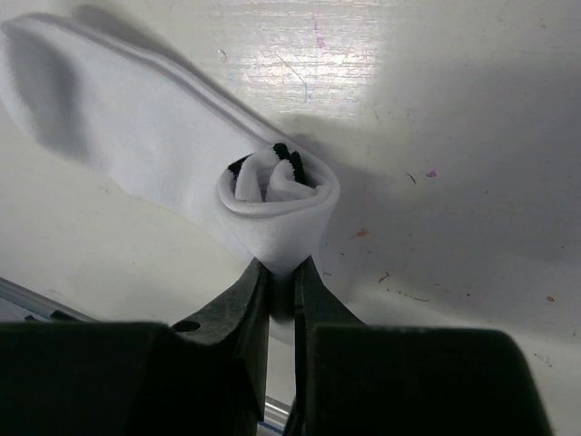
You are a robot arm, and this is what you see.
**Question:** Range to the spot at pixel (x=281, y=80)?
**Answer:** approximately 12.0 cm

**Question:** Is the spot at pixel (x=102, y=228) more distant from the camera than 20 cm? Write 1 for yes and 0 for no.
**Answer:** 1

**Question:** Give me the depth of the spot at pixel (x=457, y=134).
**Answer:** approximately 10.7 cm

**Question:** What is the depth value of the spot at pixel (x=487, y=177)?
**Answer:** approximately 11.1 cm

